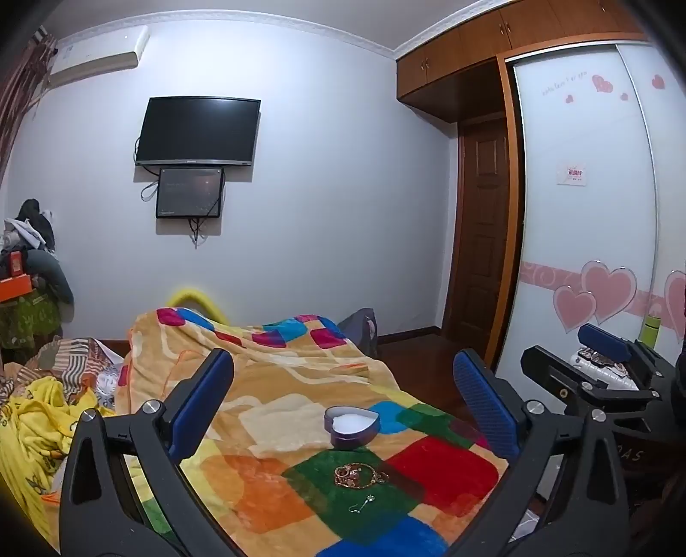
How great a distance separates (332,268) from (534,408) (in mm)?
1759

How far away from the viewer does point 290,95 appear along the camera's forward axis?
1.424m

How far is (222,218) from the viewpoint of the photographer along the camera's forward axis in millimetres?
1423

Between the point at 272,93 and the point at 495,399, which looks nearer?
the point at 495,399

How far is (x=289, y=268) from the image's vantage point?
1675 mm

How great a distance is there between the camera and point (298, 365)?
0.785m

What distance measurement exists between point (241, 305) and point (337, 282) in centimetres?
67.8

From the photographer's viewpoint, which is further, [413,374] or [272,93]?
[413,374]

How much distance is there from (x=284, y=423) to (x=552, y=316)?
1167mm

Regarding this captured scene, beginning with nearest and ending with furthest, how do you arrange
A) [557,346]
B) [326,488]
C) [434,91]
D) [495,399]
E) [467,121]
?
[495,399], [326,488], [557,346], [434,91], [467,121]

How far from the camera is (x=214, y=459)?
270 mm

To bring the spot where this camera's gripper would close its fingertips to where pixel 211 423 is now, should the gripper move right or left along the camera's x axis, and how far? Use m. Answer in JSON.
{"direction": "left", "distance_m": 0.234}

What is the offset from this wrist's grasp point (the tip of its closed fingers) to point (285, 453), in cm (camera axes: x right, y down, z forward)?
(-9.2, 24.7, 21.1)

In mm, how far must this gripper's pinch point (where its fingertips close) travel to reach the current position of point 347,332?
1630

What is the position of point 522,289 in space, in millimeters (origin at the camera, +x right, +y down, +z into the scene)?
(871, 65, 1072)

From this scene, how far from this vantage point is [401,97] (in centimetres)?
172.6

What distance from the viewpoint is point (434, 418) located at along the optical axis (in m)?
0.462

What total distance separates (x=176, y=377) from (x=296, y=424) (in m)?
0.355

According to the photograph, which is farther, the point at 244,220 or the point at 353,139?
the point at 353,139

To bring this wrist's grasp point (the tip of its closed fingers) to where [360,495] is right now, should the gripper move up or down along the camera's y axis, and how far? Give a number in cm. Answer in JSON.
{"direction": "down", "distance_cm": 26.3}

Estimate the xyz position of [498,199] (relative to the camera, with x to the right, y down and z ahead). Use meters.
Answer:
(1.209, -0.600, 1.731)

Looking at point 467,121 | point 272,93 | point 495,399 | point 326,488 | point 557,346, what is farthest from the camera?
point 467,121

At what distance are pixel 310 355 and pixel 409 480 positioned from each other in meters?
0.616

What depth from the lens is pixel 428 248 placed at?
219.2cm

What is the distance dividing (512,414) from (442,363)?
79.20 inches

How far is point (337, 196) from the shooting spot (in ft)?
5.657

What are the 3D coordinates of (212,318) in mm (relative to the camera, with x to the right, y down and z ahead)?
(-802, 257, 1461)
